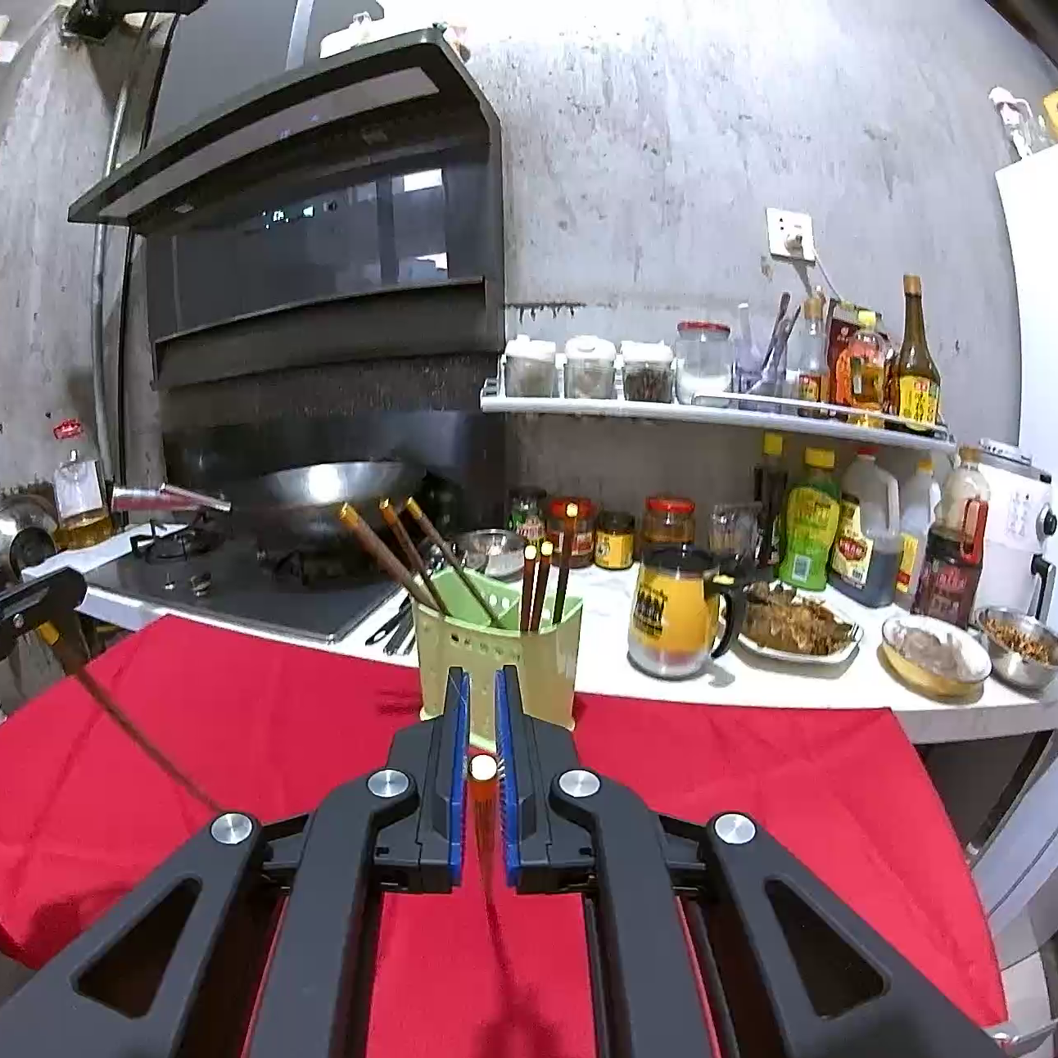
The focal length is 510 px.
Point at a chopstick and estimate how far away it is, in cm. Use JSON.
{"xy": [348, 515], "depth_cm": 38.7}
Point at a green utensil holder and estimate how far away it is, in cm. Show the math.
Location: (462, 641)
Edges: (420, 657), (576, 669)
Span in the image = sqrt((576 - 420)**2 + (669 - 657)**2) = 156 px
Real span ~ 13.8 cm
Distance = focal length * real span / span in the image = 510 * 13.8 / 156 = 45.1 cm
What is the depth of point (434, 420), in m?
0.916
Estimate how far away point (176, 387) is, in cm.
106.7
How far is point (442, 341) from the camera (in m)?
0.834
